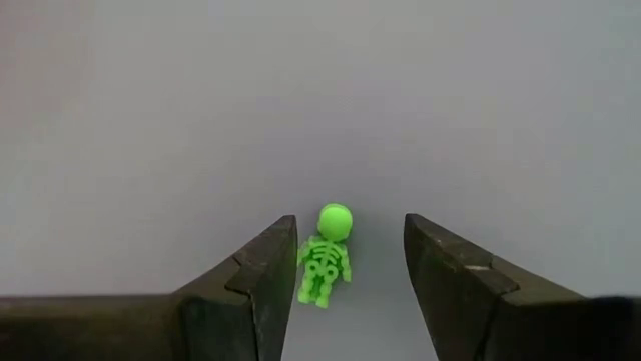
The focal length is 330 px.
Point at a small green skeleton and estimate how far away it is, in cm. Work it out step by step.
Location: (324, 250)
Edges: (323, 307), (325, 206)
Apparent size = √((325 − 323)² + (307 − 206)²) = 101 px
True size ≈ 3.4 cm
Depth = focal length × true size / apparent size = 330 × 3.4 / 101 = 11.1 cm
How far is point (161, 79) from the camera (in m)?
0.119
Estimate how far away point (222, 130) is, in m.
0.119
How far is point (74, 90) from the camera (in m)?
0.118
